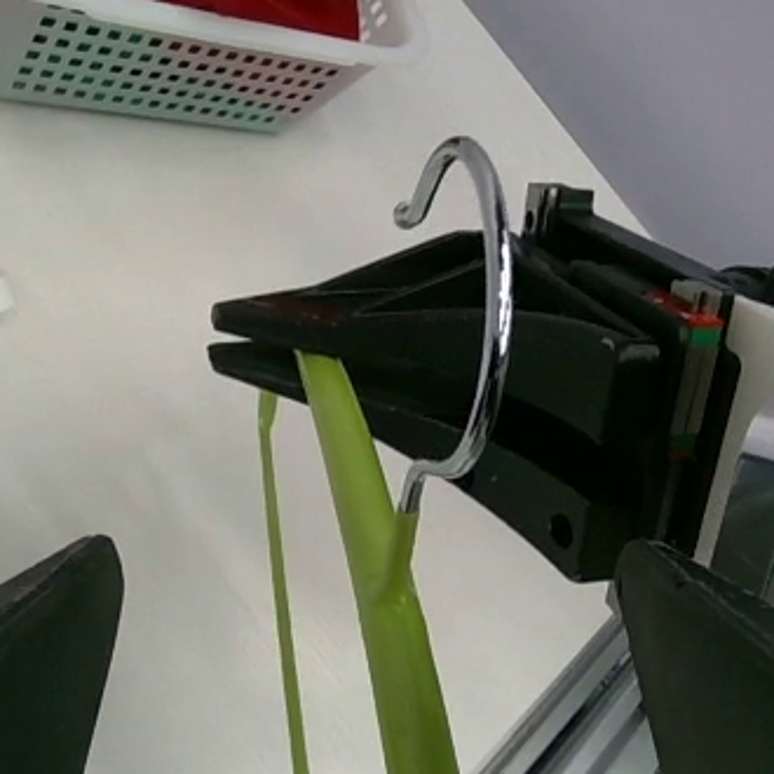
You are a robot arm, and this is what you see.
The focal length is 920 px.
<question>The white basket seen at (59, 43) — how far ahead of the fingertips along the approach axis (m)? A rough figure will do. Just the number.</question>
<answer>0.34</answer>
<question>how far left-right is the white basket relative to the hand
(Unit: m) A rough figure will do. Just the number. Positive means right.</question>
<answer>-0.16</answer>
